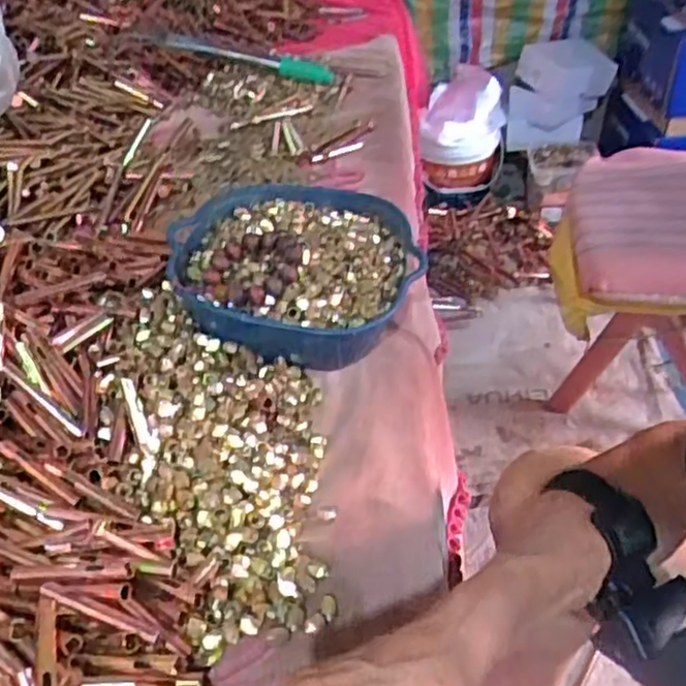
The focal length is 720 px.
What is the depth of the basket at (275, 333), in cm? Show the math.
Edge pixels: (166, 270), (426, 270)
True size ≈ 25.2 cm
Size in pixels = 426 − 166 = 260 px
Depth = focal length × true size / size in pixels = 720 × 25.2 / 260 = 69.8 cm
